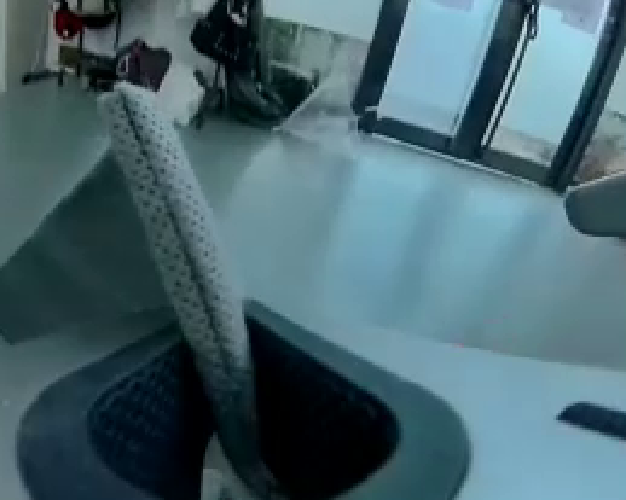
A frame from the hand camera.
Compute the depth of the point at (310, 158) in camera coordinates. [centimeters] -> 200 cm
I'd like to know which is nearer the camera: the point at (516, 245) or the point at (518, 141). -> the point at (516, 245)
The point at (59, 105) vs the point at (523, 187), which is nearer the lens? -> the point at (59, 105)
